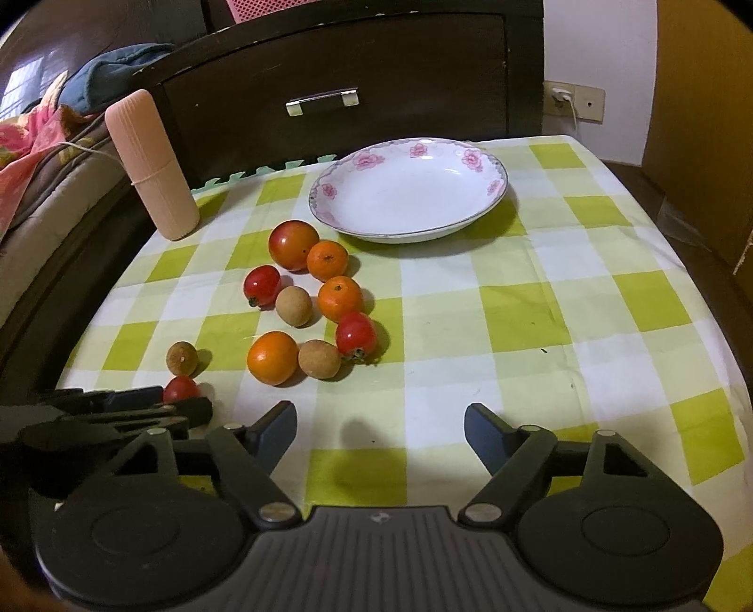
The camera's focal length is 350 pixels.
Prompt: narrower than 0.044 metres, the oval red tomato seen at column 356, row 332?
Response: Yes

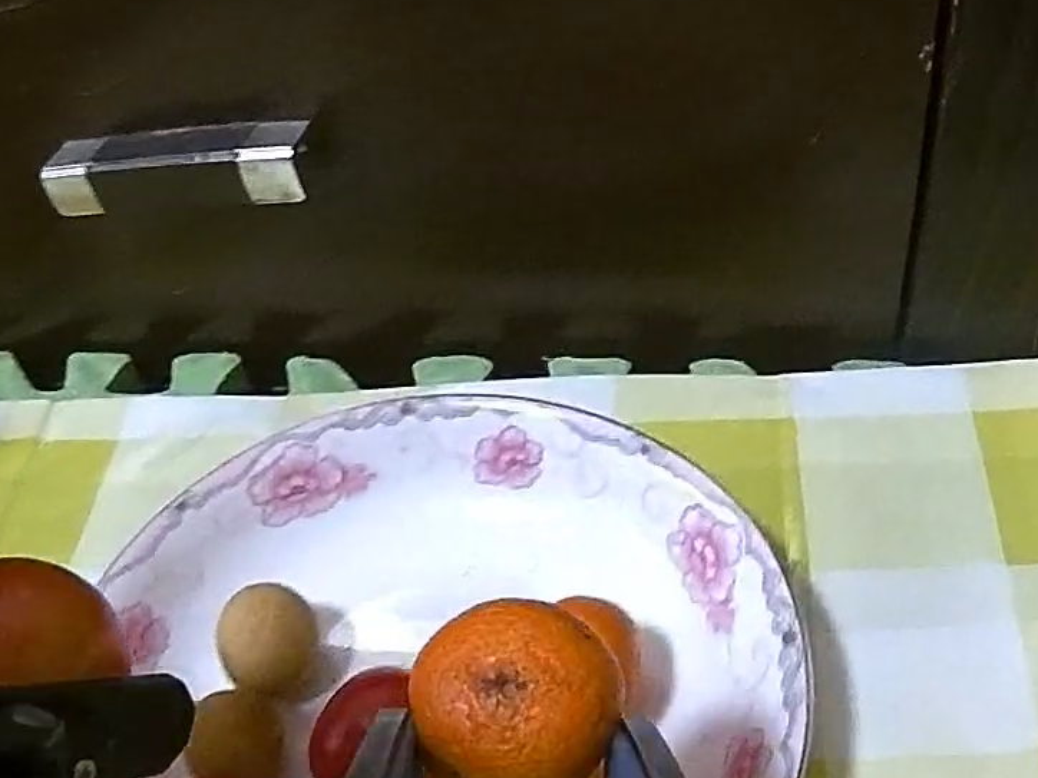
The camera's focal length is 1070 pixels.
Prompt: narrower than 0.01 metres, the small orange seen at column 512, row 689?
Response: No

